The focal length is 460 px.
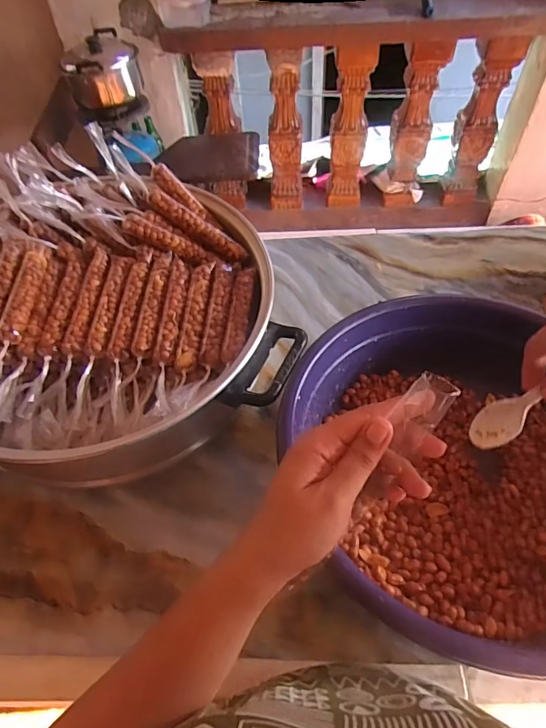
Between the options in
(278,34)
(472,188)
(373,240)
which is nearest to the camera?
(373,240)

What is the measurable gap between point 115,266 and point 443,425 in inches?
16.32

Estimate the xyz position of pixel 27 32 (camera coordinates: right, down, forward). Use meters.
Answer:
(-0.791, -1.068, 1.487)

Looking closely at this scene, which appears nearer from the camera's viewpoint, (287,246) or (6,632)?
(6,632)

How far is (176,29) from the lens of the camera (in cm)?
141.3

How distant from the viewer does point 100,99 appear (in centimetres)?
130.8

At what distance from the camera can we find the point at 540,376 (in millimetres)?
359

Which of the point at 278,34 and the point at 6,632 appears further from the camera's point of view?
the point at 278,34

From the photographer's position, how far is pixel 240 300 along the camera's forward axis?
1.680 feet

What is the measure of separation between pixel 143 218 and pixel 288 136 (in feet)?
4.401

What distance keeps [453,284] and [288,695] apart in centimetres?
54.3

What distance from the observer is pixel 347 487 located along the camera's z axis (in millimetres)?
267

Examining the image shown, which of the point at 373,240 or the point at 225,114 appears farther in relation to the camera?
the point at 225,114

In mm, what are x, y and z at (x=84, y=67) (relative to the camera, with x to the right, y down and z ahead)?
(-492, -774, 1206)

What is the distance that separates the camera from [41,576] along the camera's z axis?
1.450ft

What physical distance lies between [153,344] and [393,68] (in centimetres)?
153.3

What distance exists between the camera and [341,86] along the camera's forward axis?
1576 mm

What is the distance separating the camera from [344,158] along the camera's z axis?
178.3 centimetres

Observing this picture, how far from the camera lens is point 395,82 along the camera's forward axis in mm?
1593

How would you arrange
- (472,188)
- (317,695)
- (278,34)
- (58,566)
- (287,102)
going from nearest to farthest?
(317,695), (58,566), (278,34), (287,102), (472,188)

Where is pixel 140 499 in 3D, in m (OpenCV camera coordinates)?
(-0.140, 0.143, 0.490)

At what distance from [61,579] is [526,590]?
416mm

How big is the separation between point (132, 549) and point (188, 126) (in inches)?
63.17
